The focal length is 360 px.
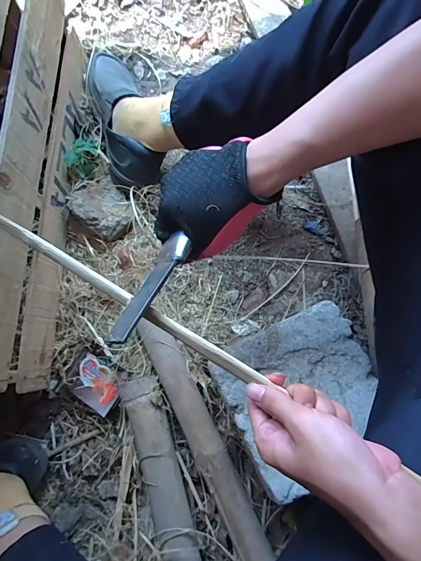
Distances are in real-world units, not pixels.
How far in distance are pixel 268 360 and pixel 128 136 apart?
40.1 cm

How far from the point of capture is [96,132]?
0.64m

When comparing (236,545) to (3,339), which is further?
(236,545)

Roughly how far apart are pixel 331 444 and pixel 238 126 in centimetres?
37.8

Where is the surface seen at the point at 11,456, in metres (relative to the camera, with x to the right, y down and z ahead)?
(-0.273, 0.242, 0.487)

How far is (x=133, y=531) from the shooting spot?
51.6 centimetres

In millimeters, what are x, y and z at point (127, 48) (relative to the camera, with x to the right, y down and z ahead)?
(-164, -461, 705)

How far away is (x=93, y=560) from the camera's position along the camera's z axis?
0.51 metres

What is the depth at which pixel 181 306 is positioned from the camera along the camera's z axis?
583 mm

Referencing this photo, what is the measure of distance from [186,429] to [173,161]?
0.45 meters

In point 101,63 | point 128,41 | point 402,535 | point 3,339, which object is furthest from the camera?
point 128,41

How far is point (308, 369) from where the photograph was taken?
46.3cm

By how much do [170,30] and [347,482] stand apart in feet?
2.75

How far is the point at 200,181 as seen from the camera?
339 millimetres

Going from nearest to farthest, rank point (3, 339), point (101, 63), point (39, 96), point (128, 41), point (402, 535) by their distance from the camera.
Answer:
point (402, 535), point (3, 339), point (39, 96), point (101, 63), point (128, 41)

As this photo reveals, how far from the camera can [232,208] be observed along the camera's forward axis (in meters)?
0.33

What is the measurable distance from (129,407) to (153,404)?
0.117 feet

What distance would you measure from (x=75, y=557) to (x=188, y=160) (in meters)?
0.43

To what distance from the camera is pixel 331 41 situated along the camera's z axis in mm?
359

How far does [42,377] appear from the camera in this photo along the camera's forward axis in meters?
0.54

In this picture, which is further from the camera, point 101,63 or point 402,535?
point 101,63

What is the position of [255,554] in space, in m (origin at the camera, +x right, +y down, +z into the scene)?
(0.060, 0.370, 0.480)

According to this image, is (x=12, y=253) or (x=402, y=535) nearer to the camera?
(x=402, y=535)
